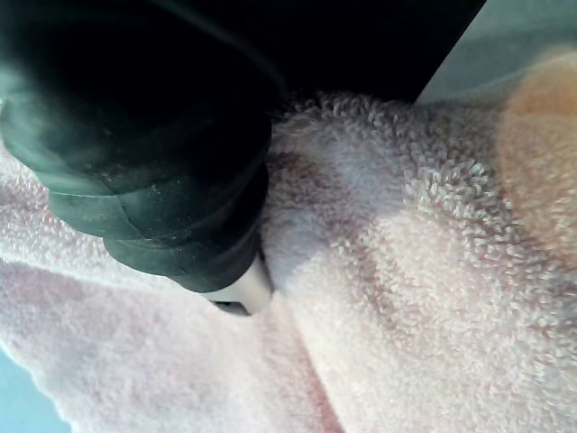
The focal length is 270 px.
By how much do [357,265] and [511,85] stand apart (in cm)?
8.3

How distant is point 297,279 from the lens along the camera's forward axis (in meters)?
0.092

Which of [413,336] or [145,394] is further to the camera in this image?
[145,394]

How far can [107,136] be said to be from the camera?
0.167ft

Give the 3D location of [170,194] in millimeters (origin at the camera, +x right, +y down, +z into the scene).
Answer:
(-25, -7, 61)

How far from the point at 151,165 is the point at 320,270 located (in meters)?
0.056

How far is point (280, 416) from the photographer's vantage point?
0.109 meters

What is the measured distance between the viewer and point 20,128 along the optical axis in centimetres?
5.0

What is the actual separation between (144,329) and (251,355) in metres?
0.050

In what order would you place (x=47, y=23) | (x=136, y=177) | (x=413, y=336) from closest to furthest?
1. (x=47, y=23)
2. (x=136, y=177)
3. (x=413, y=336)

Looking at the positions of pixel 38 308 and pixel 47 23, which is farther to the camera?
pixel 38 308

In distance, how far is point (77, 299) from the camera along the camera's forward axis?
117mm

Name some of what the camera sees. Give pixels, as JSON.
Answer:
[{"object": "pink cloth", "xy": [433, 298]}]

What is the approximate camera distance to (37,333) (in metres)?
0.117

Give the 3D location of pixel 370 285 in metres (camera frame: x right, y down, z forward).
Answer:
(0.027, 0.018, 0.083)

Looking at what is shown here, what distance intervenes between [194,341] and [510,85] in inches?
6.12

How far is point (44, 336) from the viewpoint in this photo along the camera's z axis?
4.62 inches

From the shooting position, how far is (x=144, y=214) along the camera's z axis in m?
0.060
